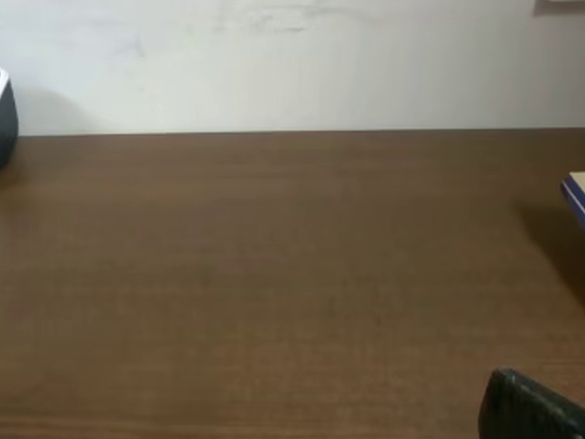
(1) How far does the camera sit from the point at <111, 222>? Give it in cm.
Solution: Depth: 45.1cm.
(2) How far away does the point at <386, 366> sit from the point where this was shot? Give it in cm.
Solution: Close to 33.7cm.
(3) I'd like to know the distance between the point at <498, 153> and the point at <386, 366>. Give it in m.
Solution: About 0.348m, straight-line.
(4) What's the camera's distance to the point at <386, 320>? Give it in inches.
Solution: Depth: 14.6in.
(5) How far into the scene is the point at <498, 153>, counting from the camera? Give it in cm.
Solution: The point at <498, 153> sits about 60.4cm away.
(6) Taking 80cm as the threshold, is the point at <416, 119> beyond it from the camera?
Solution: Nope.
